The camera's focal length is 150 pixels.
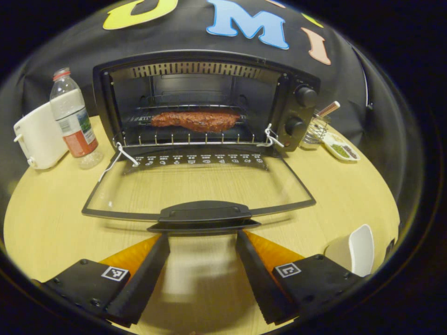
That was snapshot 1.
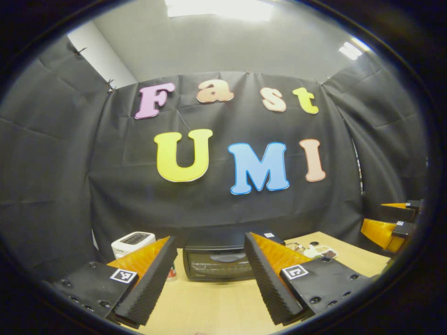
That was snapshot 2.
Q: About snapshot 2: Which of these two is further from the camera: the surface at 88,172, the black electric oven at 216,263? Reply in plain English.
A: The surface at 88,172.
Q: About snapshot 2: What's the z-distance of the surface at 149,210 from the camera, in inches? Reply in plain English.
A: Roughly 30.1 in from the viewpoint.
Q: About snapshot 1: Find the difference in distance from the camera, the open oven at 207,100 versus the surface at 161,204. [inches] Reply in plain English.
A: By about 9.2 in.
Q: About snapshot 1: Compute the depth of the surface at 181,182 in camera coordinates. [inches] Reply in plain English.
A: The depth is 8.3 in.
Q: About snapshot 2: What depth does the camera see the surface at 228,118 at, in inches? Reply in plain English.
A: That's 36.6 in.
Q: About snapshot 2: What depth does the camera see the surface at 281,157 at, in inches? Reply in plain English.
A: Maybe 35.5 in.
